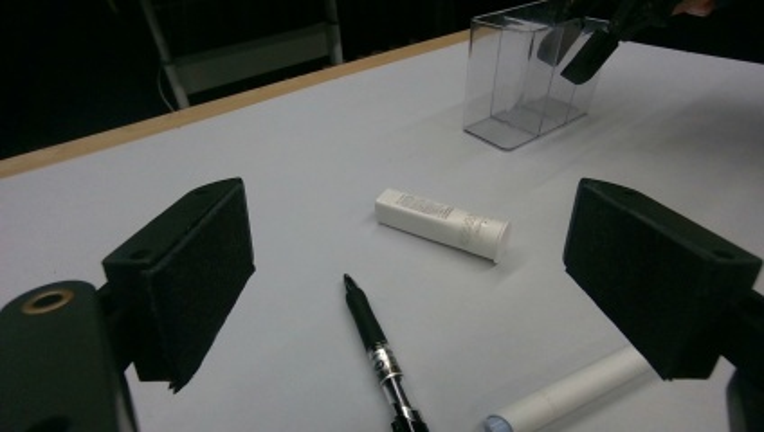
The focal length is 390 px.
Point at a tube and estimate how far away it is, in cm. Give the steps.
Position in the image: (442, 222)
Edge pixels: (376, 205), (505, 244)
Size in the image = sqrt((505 - 376)^2 + (244 - 205)^2) = 135 px
Real size ≈ 8.9 cm
Depth = focal length * real size / size in the image = 390 * 8.9 / 135 = 25.7 cm
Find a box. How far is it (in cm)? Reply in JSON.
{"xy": [523, 85], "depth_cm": 31.7}
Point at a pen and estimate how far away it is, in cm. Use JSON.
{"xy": [375, 346], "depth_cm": 19.2}
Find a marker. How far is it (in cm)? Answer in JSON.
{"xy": [577, 393], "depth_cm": 16.9}
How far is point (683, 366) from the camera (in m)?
0.071
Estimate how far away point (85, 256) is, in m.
0.267
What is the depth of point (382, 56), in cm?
63.3
